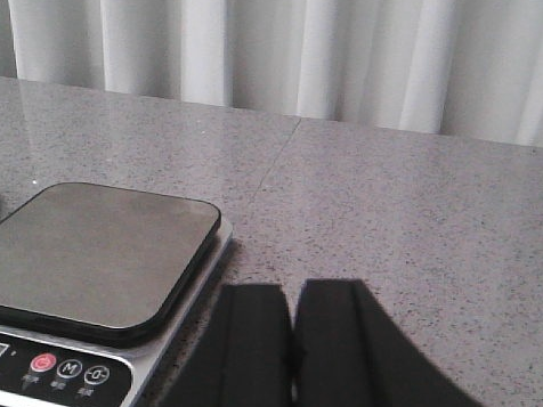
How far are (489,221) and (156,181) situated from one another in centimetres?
30.4

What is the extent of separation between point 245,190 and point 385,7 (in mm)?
297

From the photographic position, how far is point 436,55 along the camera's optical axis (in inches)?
25.51

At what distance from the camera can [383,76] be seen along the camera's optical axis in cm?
68.8

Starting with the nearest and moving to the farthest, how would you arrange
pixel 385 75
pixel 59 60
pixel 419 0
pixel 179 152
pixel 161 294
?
pixel 161 294
pixel 179 152
pixel 419 0
pixel 385 75
pixel 59 60

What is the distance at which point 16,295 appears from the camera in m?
0.321

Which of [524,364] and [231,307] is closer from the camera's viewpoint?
[231,307]

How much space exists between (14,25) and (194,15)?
0.252 meters

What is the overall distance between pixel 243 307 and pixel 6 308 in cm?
25.8

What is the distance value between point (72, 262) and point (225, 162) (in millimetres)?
253

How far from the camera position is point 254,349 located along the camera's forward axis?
8.8cm

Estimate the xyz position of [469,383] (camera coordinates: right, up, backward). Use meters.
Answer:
(0.113, -0.102, -0.327)

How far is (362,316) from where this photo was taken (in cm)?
9.8

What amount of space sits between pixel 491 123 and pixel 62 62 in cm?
58.1

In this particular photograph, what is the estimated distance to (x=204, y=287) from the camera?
390 millimetres

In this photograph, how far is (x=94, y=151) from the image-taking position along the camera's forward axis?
58.2 centimetres

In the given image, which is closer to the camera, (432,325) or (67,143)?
(432,325)

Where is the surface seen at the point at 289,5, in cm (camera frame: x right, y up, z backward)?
(2.2, 24.3, -67.5)

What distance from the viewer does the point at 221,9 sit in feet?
2.208

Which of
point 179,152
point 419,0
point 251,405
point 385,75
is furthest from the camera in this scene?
point 385,75

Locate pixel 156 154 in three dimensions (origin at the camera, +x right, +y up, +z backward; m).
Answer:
(-0.119, 0.051, -0.585)

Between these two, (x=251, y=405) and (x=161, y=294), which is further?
(x=161, y=294)

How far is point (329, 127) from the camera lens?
686mm
